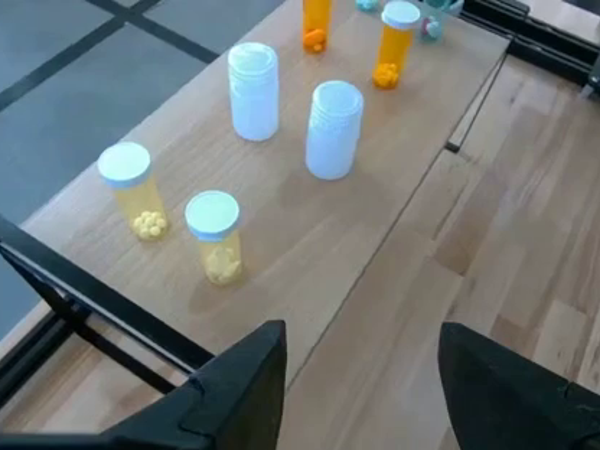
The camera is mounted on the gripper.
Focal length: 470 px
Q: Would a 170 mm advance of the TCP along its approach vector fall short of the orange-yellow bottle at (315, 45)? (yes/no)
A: Yes.
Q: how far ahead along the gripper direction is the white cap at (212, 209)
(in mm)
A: 133
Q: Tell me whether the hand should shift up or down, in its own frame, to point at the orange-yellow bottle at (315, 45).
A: up
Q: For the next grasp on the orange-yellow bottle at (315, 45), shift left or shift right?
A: left
